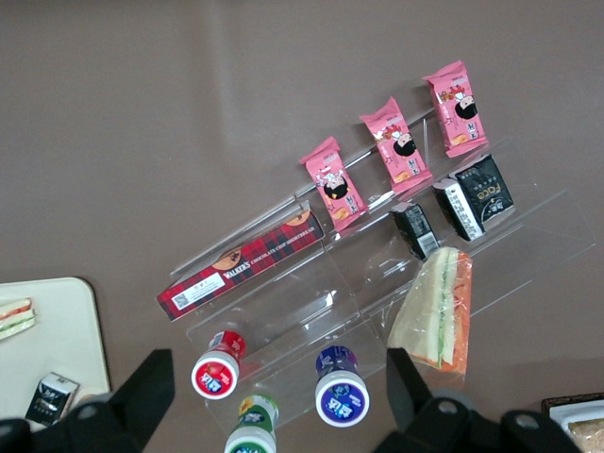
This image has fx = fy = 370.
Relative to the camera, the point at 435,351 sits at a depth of 34 cm.
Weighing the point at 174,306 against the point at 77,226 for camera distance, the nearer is the point at 174,306.
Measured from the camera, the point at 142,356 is 61 cm away.
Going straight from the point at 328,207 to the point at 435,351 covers 24 cm.
